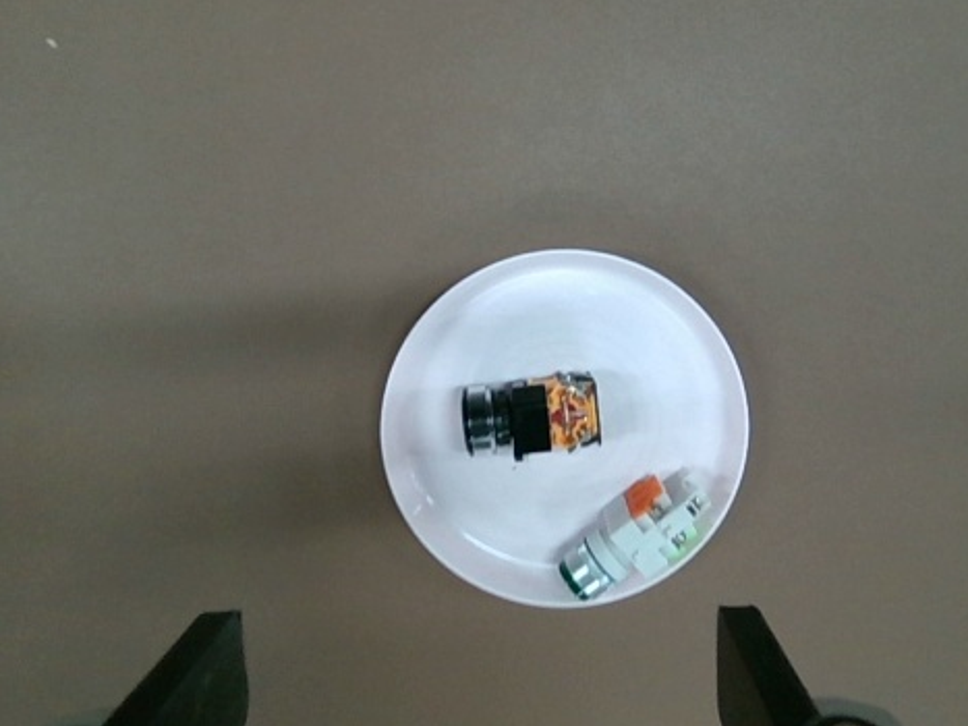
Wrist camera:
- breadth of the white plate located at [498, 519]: 0.19 m
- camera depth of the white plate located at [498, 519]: 0.42 m
